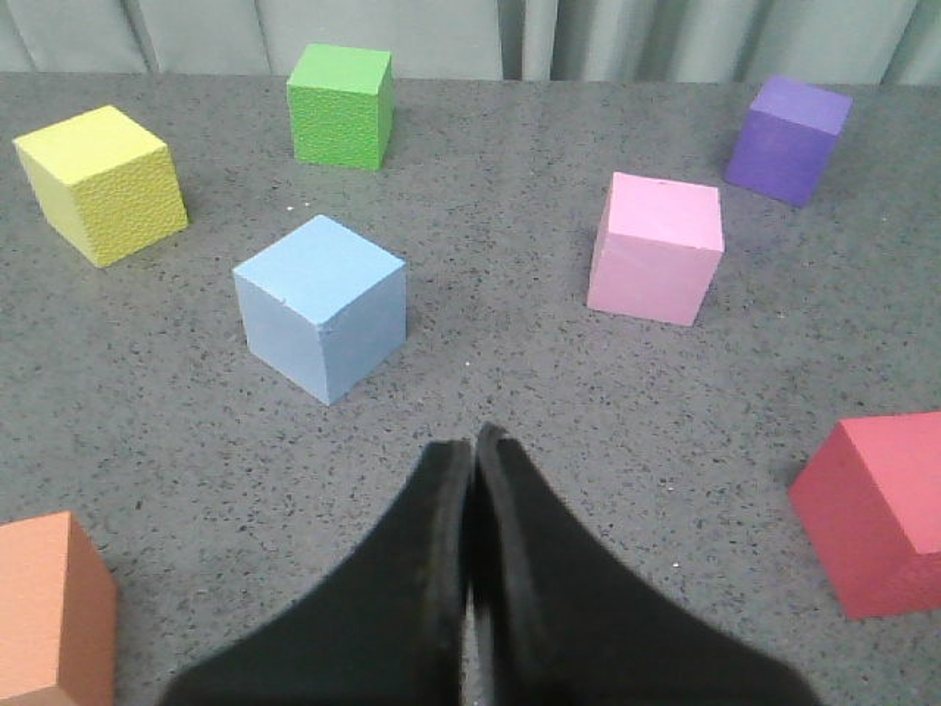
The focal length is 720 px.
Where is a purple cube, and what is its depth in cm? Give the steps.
Pixel: (796, 118)
Edge pixels: (767, 195), (808, 86)
Apparent size = √((808 − 767)² + (195 − 86)²) = 116 px
True size ≈ 8.0 cm
Depth = focal length × true size ÷ apparent size = 720 × 8.0 ÷ 116 = 49.7 cm
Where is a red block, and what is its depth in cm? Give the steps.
Pixel: (868, 496)
Edge pixels: (865, 418), (865, 617)
Apparent size = 617 − 418 = 199 px
True size ≈ 8.3 cm
Depth = focal length × true size ÷ apparent size = 720 × 8.3 ÷ 199 = 30.0 cm
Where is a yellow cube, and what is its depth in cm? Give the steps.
Pixel: (103, 175)
Edge pixels: (78, 115), (135, 250)
Apparent size = √((135 − 78)² + (250 − 115)²) = 147 px
True size ≈ 8.5 cm
Depth = focal length × true size ÷ apparent size = 720 × 8.5 ÷ 147 = 41.6 cm
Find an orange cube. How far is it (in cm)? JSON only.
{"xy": [56, 584], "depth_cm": 23.5}
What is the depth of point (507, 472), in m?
0.106
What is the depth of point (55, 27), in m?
0.560
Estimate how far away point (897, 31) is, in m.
0.636
